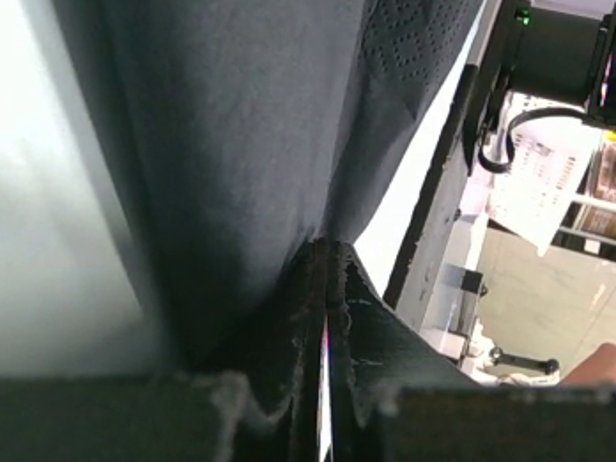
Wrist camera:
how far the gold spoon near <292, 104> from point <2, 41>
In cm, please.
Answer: I don't see any gold spoon in this image.
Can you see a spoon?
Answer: nope
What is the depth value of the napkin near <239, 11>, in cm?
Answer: 8.3 centimetres
